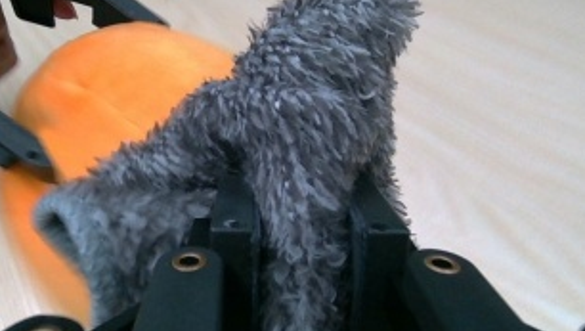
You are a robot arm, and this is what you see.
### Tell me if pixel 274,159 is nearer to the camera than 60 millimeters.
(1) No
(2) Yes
1

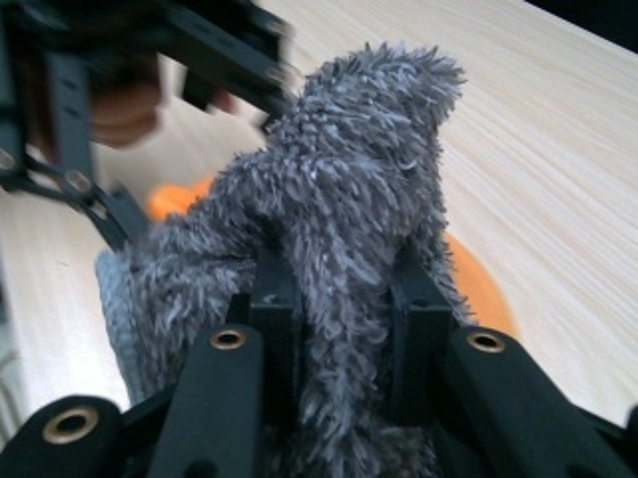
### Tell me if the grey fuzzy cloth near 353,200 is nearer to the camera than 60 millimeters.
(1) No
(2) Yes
1

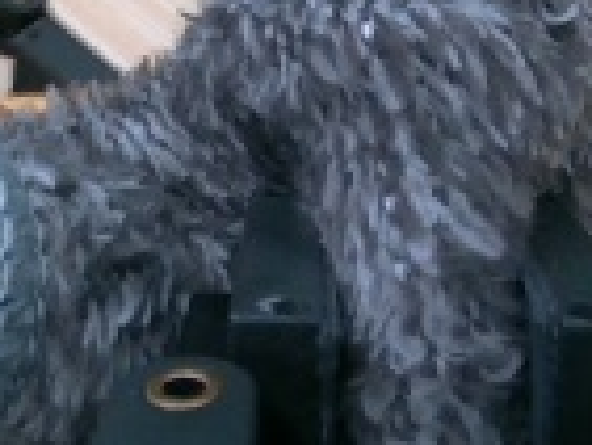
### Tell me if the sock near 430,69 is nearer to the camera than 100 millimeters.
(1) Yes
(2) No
1

